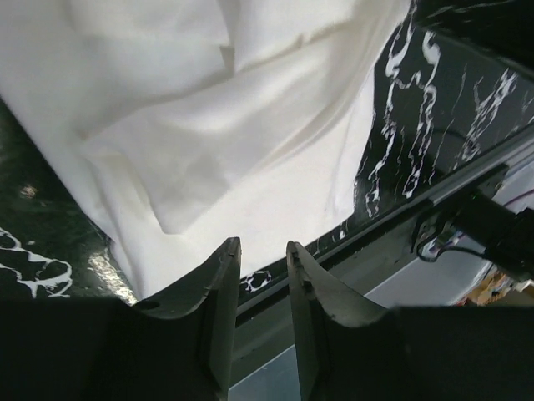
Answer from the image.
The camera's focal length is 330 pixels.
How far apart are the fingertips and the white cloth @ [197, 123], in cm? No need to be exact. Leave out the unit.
7
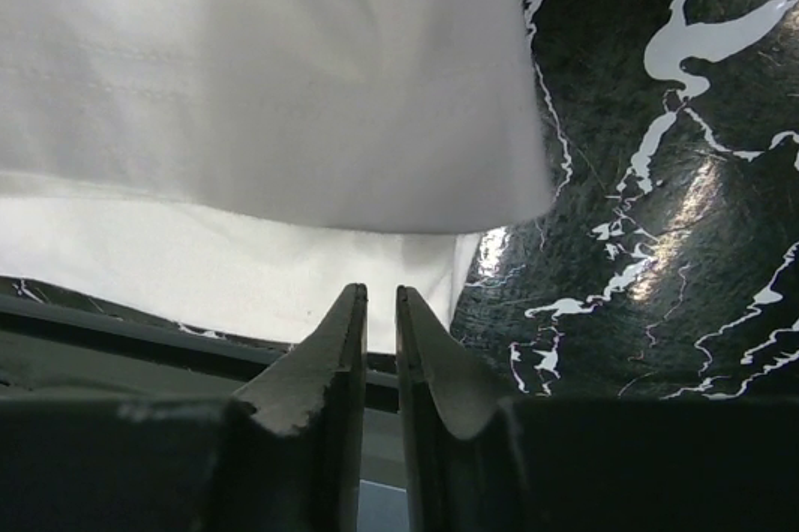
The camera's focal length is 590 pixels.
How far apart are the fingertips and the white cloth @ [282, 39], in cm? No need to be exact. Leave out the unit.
7
